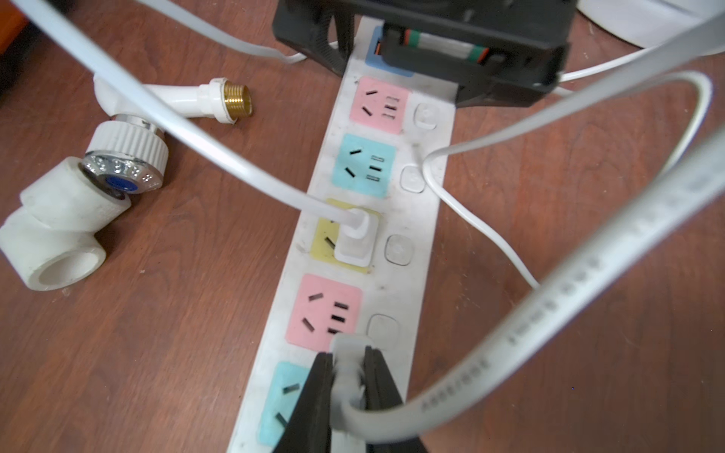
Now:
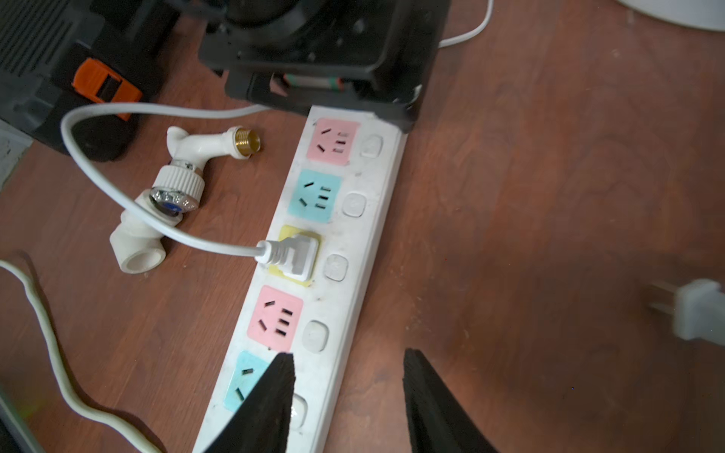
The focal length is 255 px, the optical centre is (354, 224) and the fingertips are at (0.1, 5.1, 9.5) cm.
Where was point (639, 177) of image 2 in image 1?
[616, 156]
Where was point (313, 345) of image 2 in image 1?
[382, 343]
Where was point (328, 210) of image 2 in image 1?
[383, 183]
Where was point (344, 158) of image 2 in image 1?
[397, 126]
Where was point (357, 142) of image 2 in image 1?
[410, 110]
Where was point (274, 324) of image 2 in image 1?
[325, 322]
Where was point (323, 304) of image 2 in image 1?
[388, 293]
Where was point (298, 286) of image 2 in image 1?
[354, 273]
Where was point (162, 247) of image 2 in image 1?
[101, 246]
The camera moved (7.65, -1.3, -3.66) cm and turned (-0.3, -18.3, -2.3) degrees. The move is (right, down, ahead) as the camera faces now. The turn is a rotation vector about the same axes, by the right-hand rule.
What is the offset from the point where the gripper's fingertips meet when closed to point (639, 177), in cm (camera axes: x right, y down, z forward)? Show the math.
In image 1: (616, 156)
Lens distortion: small
Without the rotation = (616, 156) rotated by (0.3, 18.3, 2.3) degrees = (885, 133)
Parallax in x = 885 − 639 = 246 px
Pixels from centre = 885 − 354 = 531 px
Depth = (focal length × move right − pixels from centre × move ahead) / parallax = (255 × 7.65 − 531 × (-3.66)) / 246 = (1950.75 − (-1943.46)) / 246 = 3894.21 / 246 = 15.8 cm
Right of the camera ≈ 17.8 cm
Down from the camera ≈ -2.7 cm
Offset = (right, down, depth) − fingertips = (17.8, -2.7, 15.8) − (0.1, 5.1, 9.5) = (17.7, -7.8, 6.3) cm
Between the fingers? no
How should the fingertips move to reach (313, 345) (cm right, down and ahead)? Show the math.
In image 1: (382, 343)
Lens distortion: small
Without the rotation = (382, 343) rotated by (0.3, 18.3, 2.3) degrees = (465, 355)
Parallax in x = 465 − 313 = 152 px
Pixels from centre = 465 − 354 = 111 px
Depth = (focal length × move right − pixels from centre × move ahead) / parallax = (255 × 7.65 − 111 × (-3.66)) / 152 = (1950.75 − (-406.26)) / 152 = 2357.01 / 152 = 15.5 cm
Right of the camera ≈ -2.5 cm
Down from the camera ≈ 6.9 cm
Offset = (right, down, depth) − fingertips = (-2.5, 6.9, 15.5) − (0.1, 5.1, 9.5) = (-2.6, 1.8, 6.0) cm
Between the fingers? no
